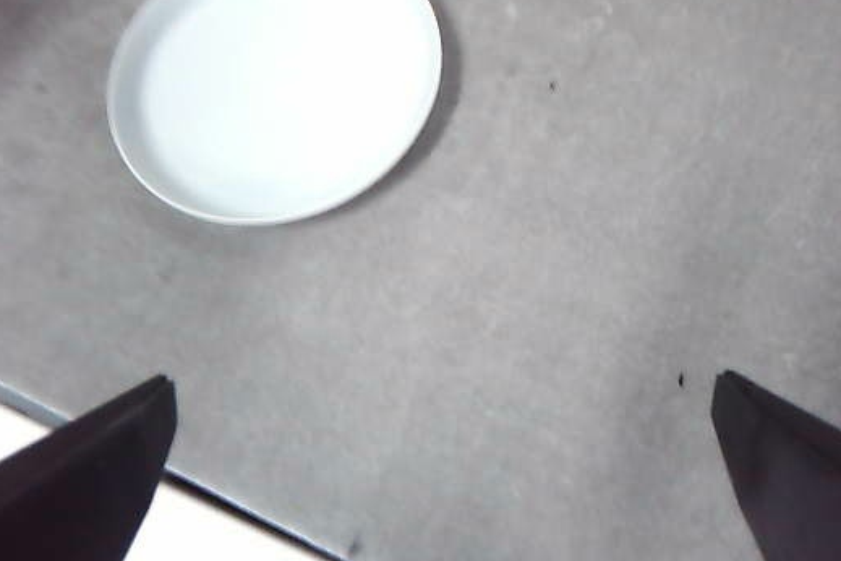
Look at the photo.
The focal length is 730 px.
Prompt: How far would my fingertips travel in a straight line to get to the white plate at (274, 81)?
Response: around 0.327 metres

